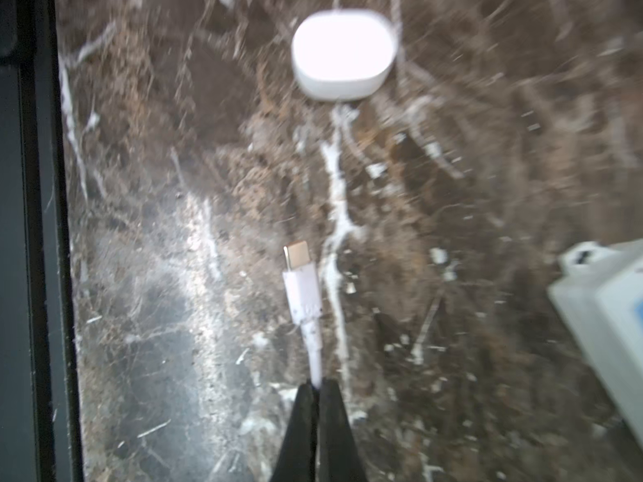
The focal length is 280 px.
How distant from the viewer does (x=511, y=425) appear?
0.528 ft

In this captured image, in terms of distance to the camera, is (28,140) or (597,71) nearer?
(28,140)

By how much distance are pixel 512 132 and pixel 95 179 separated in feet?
0.877

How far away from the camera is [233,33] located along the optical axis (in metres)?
0.182

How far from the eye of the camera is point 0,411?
14.8 centimetres

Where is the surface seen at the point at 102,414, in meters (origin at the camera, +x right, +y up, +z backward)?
(-0.122, -0.090, -0.152)

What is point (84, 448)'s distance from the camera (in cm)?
14.9

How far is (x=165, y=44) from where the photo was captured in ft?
0.588

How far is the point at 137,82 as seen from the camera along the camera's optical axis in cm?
17.5

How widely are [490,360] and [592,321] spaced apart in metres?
0.054

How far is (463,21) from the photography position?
7.51 inches

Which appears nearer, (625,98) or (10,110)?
(10,110)

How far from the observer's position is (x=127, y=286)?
0.527ft

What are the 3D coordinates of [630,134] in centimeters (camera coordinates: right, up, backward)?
(20.8, 6.7, -18.7)

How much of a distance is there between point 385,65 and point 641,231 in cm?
19.2

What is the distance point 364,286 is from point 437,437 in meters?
0.089
